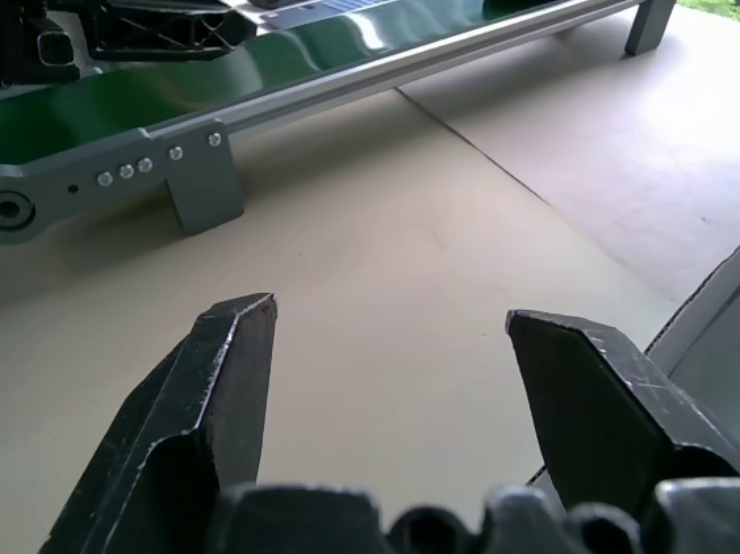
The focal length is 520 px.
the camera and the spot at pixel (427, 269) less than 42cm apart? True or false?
true

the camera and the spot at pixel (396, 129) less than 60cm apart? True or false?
true

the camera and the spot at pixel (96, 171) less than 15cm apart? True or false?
false

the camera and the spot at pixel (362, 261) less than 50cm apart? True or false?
true

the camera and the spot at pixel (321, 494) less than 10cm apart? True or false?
true

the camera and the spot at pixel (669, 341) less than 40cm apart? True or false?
true

